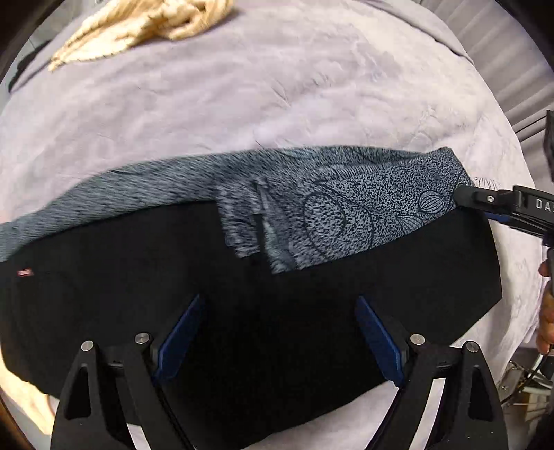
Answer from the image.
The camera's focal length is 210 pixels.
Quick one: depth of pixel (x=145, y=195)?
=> Approx. 12.8 cm.
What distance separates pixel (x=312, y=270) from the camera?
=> Approx. 13.1 cm.
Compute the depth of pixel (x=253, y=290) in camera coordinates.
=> Approx. 12.1 cm.
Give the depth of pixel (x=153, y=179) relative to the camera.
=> Approx. 12.9 cm.
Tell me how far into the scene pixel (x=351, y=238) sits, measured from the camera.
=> Approx. 13.9 cm.
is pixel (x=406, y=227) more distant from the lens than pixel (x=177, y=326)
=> Yes.
